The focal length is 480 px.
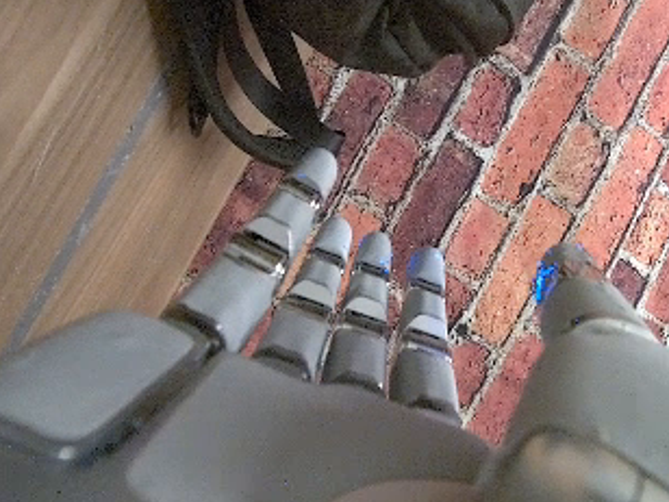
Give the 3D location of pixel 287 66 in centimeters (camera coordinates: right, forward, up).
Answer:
(-3.4, 40.4, 13.7)

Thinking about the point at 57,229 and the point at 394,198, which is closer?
the point at 57,229

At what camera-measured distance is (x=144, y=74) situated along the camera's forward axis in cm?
32.5

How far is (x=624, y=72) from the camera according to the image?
577mm

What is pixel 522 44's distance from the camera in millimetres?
590

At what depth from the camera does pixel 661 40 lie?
1.887 feet

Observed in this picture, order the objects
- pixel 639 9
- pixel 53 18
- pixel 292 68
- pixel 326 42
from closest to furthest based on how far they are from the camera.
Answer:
pixel 53 18
pixel 326 42
pixel 292 68
pixel 639 9

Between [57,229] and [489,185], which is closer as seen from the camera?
[57,229]

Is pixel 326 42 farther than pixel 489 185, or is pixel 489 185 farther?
pixel 489 185

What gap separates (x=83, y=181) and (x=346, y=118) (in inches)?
13.88

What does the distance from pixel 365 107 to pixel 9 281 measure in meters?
0.42

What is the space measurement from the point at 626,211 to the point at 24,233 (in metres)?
0.62

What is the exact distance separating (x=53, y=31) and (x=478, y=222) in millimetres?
476

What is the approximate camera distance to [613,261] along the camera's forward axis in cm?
58.6

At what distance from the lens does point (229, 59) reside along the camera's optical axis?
387 millimetres

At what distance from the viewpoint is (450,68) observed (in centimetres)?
59.9

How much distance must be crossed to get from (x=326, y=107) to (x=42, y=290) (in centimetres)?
37.5

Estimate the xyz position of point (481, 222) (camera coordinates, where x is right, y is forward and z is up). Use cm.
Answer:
(19.1, 59.9, 3.3)

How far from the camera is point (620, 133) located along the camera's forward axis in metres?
0.58

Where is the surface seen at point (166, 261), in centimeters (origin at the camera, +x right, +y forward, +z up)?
(-16.8, 52.7, -1.2)

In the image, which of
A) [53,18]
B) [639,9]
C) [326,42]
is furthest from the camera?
[639,9]

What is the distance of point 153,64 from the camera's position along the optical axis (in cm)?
32.7

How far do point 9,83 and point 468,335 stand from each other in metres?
0.51
